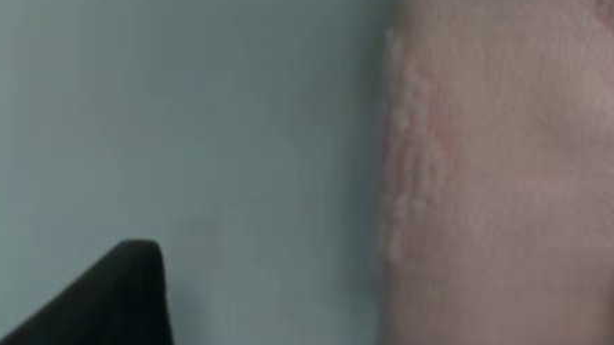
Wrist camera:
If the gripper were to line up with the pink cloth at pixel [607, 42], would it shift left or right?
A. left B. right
B
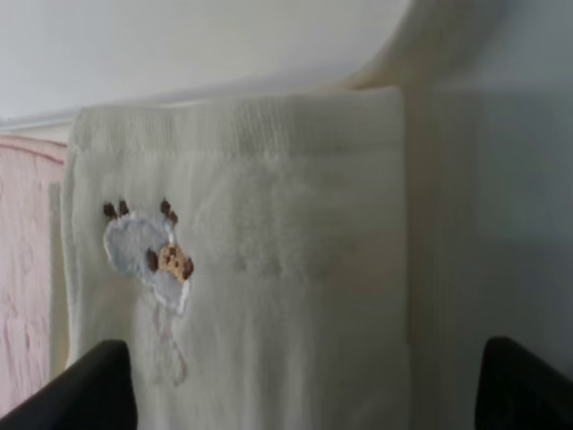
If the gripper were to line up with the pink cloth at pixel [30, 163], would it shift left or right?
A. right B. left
B
